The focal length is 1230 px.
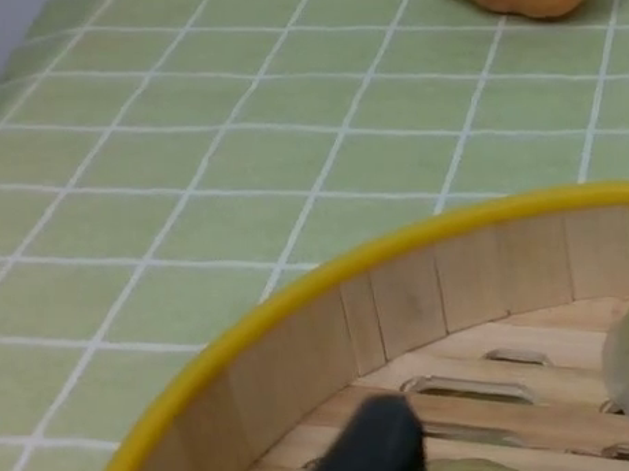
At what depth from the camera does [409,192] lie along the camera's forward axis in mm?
414

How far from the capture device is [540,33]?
0.48m

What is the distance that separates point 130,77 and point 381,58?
10.0 centimetres

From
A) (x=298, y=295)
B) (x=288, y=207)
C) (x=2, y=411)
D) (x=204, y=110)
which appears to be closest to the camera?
(x=298, y=295)

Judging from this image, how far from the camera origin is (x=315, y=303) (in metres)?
0.33

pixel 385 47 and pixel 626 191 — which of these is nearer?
pixel 626 191

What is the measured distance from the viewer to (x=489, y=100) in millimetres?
448

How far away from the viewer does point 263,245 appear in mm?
407

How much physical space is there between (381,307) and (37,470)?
0.327 ft

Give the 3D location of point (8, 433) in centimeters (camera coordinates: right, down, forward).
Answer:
(-8.2, 5.4, 36.2)

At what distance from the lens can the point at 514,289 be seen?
0.35 metres

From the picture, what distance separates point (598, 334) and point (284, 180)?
0.14m

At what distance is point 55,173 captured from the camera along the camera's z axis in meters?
0.46

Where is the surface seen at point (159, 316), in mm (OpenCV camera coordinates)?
(-46, 24, 389)

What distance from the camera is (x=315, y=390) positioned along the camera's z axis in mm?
333

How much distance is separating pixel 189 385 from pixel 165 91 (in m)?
0.22

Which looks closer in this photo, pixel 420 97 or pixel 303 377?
pixel 303 377

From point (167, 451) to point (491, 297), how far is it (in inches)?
4.24

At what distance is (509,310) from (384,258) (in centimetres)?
4.4

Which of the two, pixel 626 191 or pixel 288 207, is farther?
pixel 288 207

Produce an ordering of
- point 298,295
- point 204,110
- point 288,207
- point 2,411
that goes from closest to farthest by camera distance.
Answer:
point 298,295 → point 2,411 → point 288,207 → point 204,110

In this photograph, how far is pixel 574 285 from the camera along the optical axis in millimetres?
348

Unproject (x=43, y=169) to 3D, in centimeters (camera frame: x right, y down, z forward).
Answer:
(-9.5, -2.4, 46.5)
